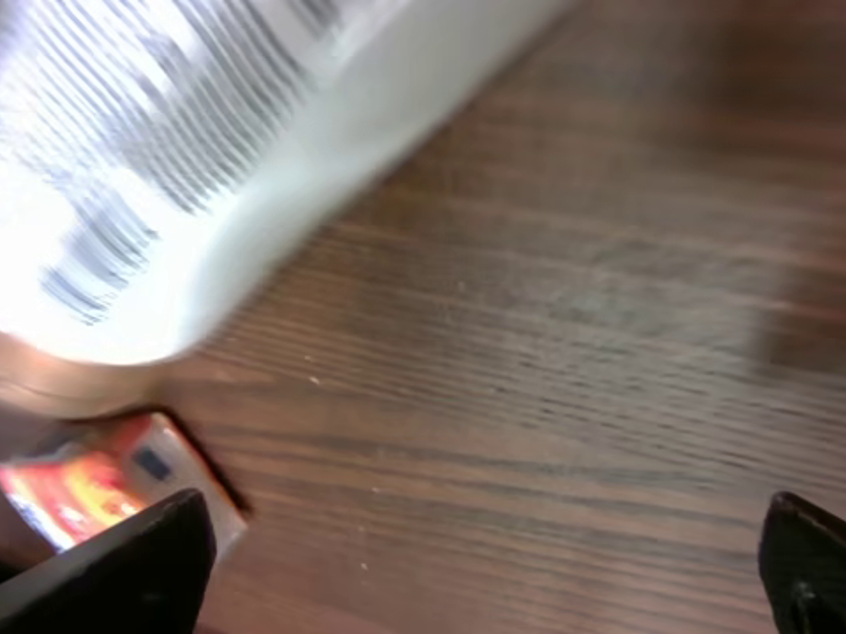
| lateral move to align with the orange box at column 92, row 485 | left by 11.9 centimetres |
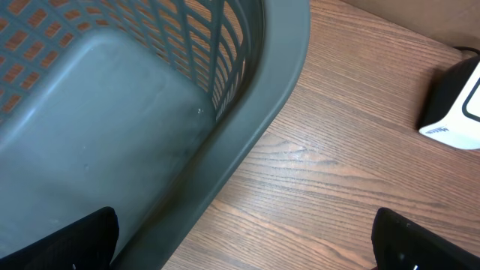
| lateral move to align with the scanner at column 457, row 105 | right by 30.1 centimetres |
